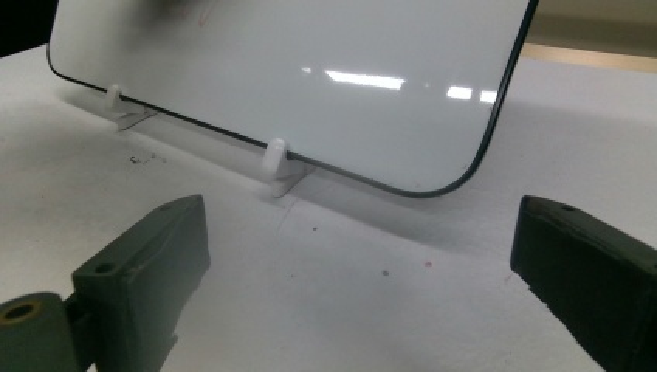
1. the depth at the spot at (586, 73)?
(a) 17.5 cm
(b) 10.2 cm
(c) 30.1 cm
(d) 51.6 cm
(c)
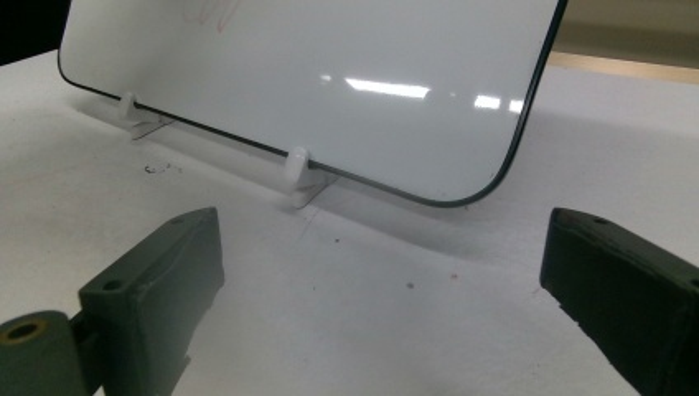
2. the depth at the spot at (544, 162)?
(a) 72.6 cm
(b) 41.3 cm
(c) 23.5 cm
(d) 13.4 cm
(c)
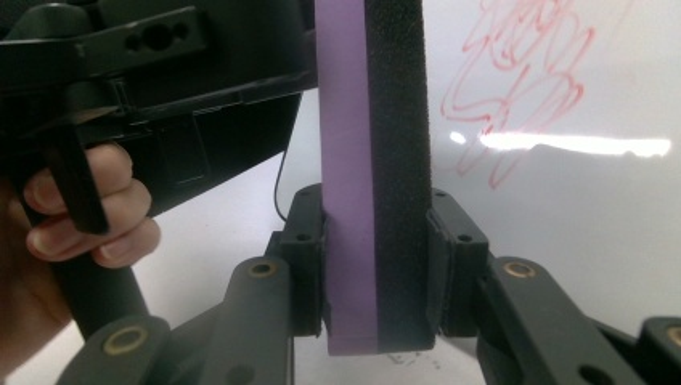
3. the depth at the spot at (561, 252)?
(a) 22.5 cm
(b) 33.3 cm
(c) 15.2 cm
(c)
